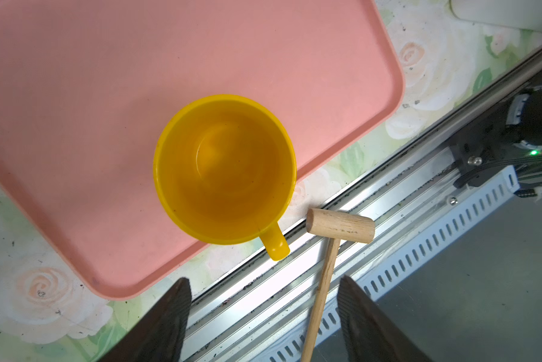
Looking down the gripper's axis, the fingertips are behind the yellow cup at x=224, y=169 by 12 cm.
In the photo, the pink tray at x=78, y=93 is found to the left of the gripper.
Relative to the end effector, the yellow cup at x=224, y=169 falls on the left.
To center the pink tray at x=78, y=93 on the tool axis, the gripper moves 17 cm left and 7 cm up.
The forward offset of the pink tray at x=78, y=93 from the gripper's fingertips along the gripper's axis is 14 cm.
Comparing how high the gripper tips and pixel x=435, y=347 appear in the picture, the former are higher.
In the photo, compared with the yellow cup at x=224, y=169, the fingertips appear lower.
